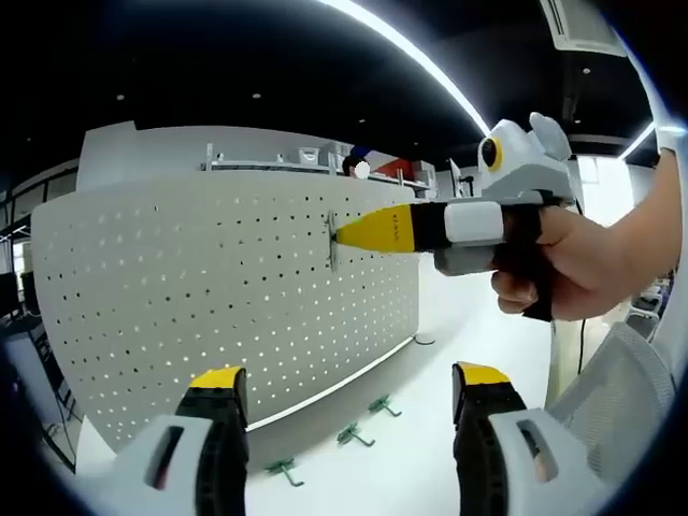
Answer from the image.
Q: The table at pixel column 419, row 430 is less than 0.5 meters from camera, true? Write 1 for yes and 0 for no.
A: 1
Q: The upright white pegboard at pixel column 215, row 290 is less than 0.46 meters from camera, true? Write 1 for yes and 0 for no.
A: 1
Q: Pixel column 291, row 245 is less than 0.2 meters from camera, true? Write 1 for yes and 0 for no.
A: 0
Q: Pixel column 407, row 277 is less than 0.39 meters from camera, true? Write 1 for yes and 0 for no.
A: 0
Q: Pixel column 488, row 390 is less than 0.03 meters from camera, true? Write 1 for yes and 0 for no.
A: 0
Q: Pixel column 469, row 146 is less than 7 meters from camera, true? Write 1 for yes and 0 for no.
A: 1
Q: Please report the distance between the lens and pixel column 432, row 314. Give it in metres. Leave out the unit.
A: 0.683
